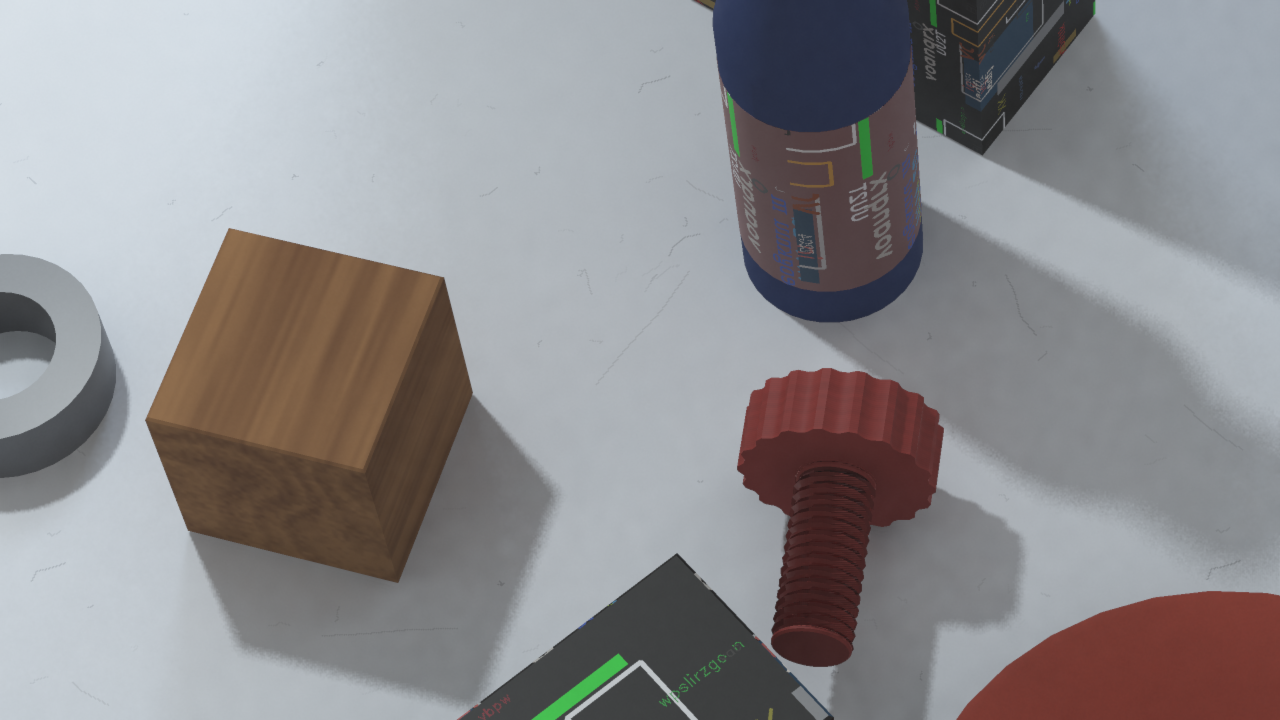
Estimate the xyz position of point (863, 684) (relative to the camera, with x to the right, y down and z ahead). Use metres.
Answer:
(0.053, 0.078, 0.991)

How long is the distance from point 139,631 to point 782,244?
0.18 metres

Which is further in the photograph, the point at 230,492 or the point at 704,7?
the point at 704,7

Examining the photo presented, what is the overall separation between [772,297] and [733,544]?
0.07 metres

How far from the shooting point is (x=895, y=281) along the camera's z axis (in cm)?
103.9

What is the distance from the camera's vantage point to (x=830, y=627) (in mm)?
966

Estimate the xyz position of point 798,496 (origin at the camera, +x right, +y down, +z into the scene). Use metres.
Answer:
(0.038, 0.033, 0.987)

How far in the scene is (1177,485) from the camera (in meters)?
1.01

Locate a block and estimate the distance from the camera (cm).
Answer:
(312, 404), 97.9 cm

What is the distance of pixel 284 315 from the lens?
993 millimetres

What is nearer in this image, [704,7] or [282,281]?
[282,281]

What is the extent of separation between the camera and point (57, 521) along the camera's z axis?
3.395 feet

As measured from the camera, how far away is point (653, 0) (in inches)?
43.32

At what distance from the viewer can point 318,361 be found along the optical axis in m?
0.98

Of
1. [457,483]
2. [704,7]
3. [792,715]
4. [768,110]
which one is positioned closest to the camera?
[792,715]

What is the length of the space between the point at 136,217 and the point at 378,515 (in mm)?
137

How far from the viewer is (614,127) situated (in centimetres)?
108.1

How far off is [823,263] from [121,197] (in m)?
0.19
